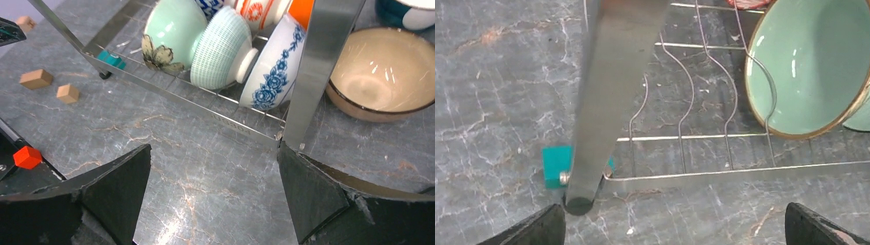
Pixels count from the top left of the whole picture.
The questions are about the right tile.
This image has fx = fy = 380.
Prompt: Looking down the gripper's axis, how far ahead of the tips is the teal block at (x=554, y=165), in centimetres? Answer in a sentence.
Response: The fingertips would draw even with the teal block at (x=554, y=165) after a forward move of 10 cm.

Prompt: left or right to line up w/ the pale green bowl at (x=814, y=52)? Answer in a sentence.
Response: The pale green bowl at (x=814, y=52) is positioned to the gripper's right.

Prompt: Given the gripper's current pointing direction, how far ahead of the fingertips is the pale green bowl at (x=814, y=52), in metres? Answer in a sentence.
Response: The remaining forward travel before the fingers are even with the pale green bowl at (x=814, y=52) is 0.18 m.

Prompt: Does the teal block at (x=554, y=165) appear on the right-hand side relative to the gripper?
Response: nope

